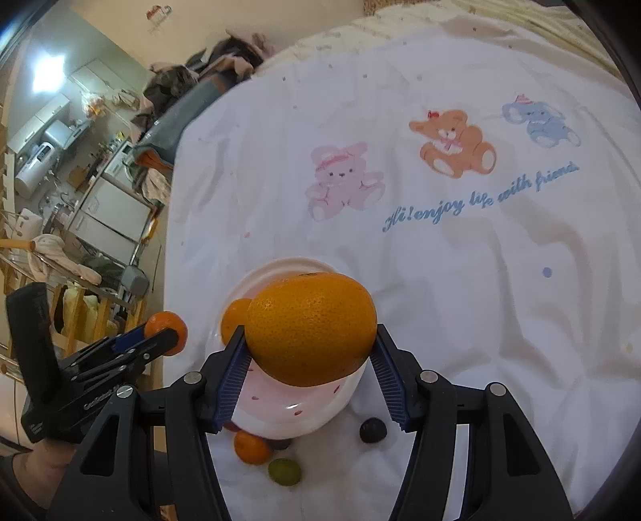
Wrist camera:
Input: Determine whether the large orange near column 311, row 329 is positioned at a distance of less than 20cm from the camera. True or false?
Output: true
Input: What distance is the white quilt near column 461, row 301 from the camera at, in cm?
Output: approximately 18cm
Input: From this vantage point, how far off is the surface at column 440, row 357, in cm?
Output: approximately 18cm
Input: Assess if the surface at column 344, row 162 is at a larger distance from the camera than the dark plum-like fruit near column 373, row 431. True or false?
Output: true
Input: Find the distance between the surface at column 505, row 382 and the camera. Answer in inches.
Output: approximately 5in
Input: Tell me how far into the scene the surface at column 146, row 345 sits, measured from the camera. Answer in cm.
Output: approximately 16cm
